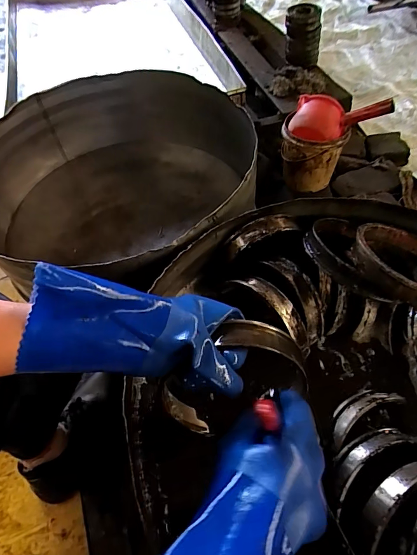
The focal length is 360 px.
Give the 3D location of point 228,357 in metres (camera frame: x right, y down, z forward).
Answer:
(0.020, 0.080, 0.356)

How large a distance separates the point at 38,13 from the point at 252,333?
1937 mm

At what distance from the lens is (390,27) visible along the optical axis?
1.576 metres

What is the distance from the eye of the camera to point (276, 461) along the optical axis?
28.2cm

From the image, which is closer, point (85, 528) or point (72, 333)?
point (72, 333)

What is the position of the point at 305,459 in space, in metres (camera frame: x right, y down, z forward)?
(0.079, 0.148, 0.289)

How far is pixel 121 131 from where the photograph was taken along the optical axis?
3.132ft

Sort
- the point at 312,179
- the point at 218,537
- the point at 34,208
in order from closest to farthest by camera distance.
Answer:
1. the point at 218,537
2. the point at 34,208
3. the point at 312,179

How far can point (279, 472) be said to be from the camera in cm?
27.5

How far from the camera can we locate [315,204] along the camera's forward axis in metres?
0.573

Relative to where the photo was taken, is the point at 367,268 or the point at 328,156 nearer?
the point at 367,268

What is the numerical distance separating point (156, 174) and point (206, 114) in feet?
0.668

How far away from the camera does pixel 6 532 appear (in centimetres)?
66.3

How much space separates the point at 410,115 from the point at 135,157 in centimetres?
96.7

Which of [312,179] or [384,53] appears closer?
[312,179]

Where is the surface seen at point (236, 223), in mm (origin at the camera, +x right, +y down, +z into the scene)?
(44, -86, 569)

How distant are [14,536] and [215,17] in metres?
1.808

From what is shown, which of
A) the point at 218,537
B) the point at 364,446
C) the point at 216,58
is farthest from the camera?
the point at 216,58

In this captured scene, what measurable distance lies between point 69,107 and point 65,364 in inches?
30.58

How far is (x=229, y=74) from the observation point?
1.200m

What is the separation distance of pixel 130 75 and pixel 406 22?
141.7 cm

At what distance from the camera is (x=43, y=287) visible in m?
0.296

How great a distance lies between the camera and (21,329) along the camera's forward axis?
31.4 cm
